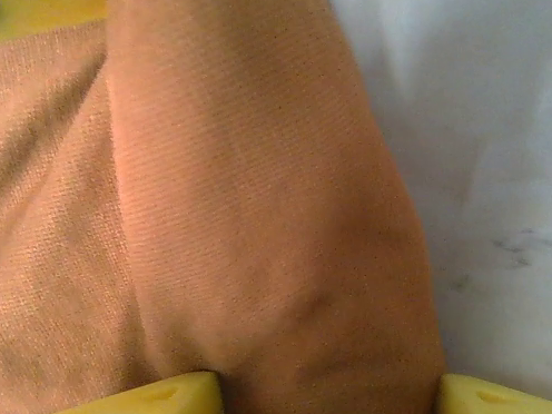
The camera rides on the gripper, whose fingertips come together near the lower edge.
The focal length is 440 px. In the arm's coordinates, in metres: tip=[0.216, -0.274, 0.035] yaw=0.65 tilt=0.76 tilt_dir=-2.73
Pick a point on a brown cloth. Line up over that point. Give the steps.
Brown cloth: at (194, 205)
Going straight down, the gripper lands at: (328, 393)
Offset right in the picture ≈ -0.015 m
Offset up in the picture ≈ 0.041 m
Picture right, in the arm's axes = (cos(yaw), sin(yaw)) = (cos(0.65), sin(0.65)) = (0.796, 0.605)
Picture up, in the arm's axes = (-sin(yaw), cos(yaw)) = (-0.605, 0.796)
Move = offset right × picture right + offset up × picture up = -0.015 × (0.796, 0.605) + 0.041 × (-0.605, 0.796) = (-0.037, 0.024) m
Target = tip + move = (0.216, -0.274) + (-0.037, 0.024) = (0.179, -0.250) m
Distance to move = √((-0.037)² + 0.024²) = 0.044 m
Lined up before moving (within 0.02 m)? 0.044 ≥ 0.02, so no
